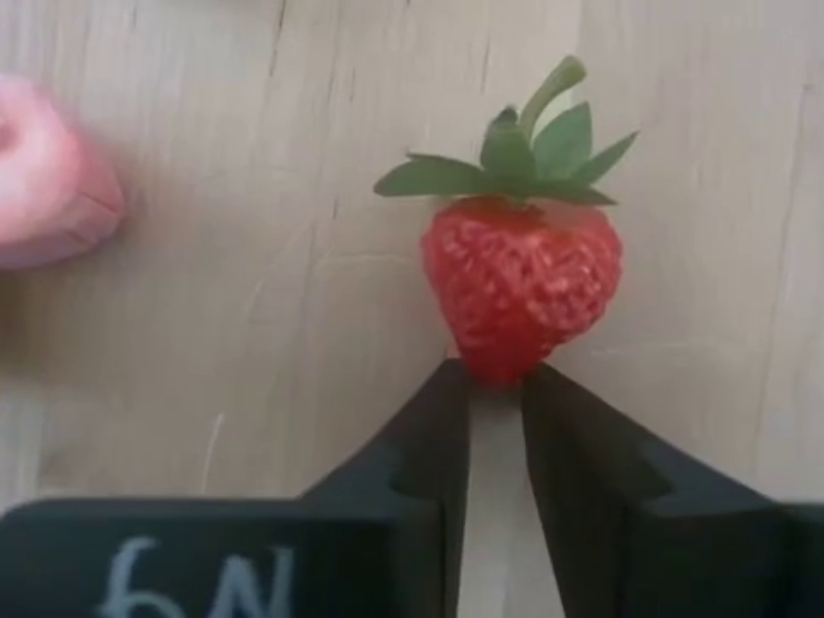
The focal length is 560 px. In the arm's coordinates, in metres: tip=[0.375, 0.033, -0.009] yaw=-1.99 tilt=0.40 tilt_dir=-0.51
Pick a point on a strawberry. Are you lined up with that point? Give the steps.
Strawberry: pixel (522, 280)
Where the gripper would land: (489, 399)
Gap right in the image: about 0.001 m
Gap up in the image: about 0.021 m
Image right, in the arm's axes = (cos(yaw), sin(yaw)) = (cos(-1.99), sin(-1.99)) = (-0.407, -0.913)
Image up, in the arm's axes = (-sin(yaw), cos(yaw)) = (0.913, -0.407)
Move = gap right * image right + gap up * image up = 0.001 * (-0.407, -0.913) + 0.021 * (0.913, -0.407) = (0.019, -0.009) m
Goal = tip + move = (0.375, 0.033) + (0.019, -0.009) = (0.394, 0.024) m
Distance to move = sqrt(0.019^2 + (-0.009)^2) = 0.021 m
Lined up (within 0.02 m)? 0.021 >= 0.02, so no
